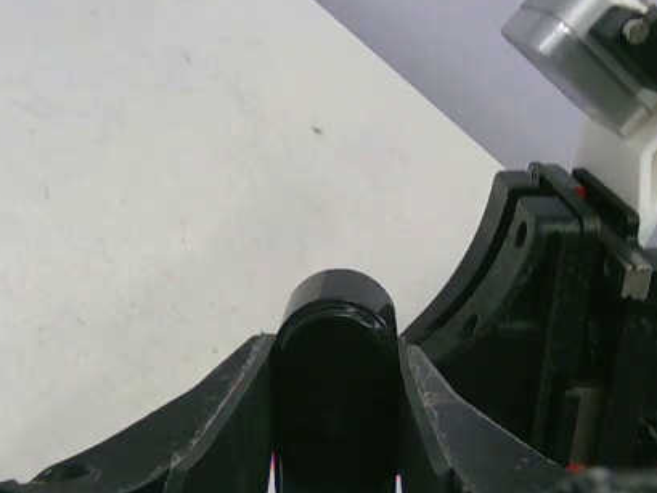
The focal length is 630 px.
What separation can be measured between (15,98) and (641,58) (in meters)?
0.481

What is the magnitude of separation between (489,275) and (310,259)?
1.112ft

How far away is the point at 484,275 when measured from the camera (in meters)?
0.207

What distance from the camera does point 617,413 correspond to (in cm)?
17.8

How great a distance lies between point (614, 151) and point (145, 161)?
16.24 inches

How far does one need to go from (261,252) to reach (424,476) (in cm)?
43.1

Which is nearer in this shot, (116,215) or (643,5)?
(643,5)

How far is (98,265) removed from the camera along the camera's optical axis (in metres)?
0.445

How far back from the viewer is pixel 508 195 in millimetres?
198

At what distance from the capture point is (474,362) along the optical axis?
0.190 metres

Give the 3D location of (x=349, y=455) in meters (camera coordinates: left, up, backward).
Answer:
(-0.005, -0.046, -0.138)

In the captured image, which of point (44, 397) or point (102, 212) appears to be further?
point (102, 212)

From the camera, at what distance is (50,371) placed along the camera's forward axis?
1.271ft

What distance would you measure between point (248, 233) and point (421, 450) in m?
0.436

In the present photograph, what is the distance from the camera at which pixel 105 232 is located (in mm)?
464

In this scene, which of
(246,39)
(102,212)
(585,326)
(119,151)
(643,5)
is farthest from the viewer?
(246,39)

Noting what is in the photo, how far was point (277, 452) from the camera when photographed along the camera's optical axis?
0.140 metres

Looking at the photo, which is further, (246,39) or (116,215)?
(246,39)

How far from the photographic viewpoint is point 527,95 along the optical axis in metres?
0.728

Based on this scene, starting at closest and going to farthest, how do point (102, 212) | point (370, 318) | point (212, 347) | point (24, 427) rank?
point (370, 318) < point (24, 427) < point (212, 347) < point (102, 212)

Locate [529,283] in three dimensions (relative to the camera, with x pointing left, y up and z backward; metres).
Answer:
(-0.058, -0.011, -0.179)

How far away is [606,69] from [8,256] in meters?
0.388

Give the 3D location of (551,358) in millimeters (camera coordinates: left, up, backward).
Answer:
(-65, -33, -180)
